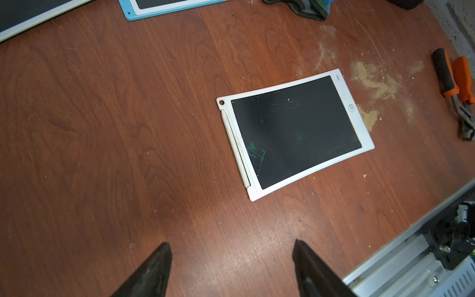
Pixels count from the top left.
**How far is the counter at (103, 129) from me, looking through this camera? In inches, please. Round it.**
about 9 inches

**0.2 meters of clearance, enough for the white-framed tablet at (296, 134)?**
yes

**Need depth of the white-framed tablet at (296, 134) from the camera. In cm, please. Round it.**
about 28 centimeters

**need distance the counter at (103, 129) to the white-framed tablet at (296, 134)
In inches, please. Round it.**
about 11 inches

